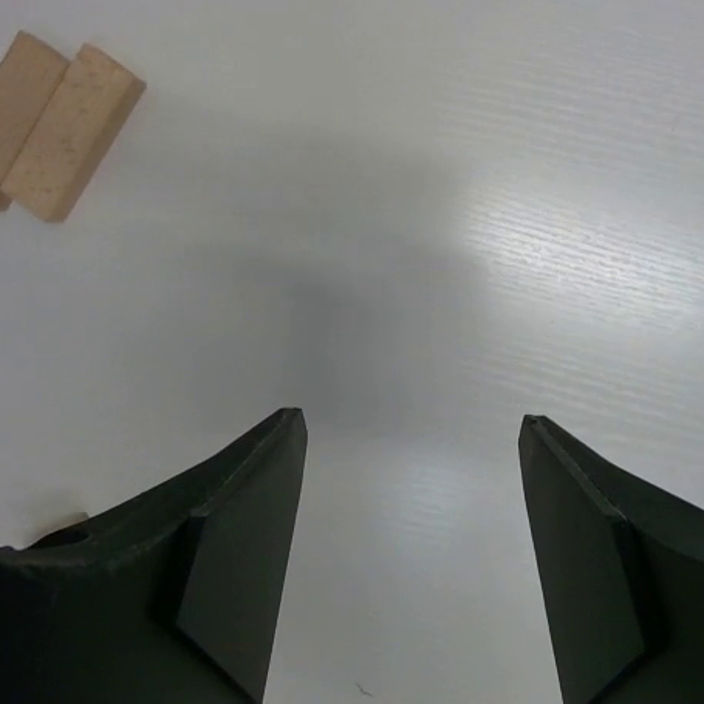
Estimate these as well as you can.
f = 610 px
<question>Relative to the gripper, how far over to the left or right is the larger tan block located at <23, 84>?
A) left: 162mm
B) right: 162mm</question>
<answer>A) left: 162mm</answer>
<question>What forward advance puts the fingertips level with the larger tan block located at <23, 84>?
A) 169mm
B) 117mm
C) 81mm
D) 245mm</question>
<answer>A) 169mm</answer>
